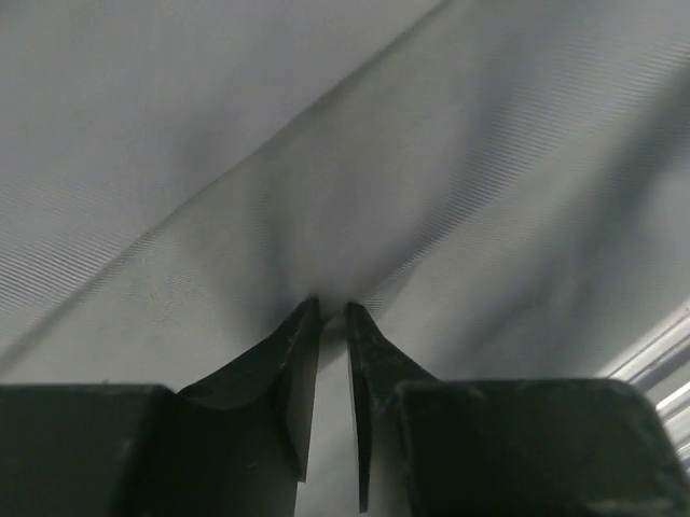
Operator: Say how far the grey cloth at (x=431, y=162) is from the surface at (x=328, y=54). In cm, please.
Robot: approx. 5 centimetres
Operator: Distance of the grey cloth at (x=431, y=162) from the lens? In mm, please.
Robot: approx. 136 millimetres
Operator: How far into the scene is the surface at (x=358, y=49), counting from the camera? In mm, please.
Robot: approx. 121 millimetres
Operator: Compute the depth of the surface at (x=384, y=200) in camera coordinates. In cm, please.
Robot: approx. 14 centimetres
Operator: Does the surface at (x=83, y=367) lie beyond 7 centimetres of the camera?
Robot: yes
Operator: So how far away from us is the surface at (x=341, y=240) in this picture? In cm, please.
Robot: approx. 14 centimetres
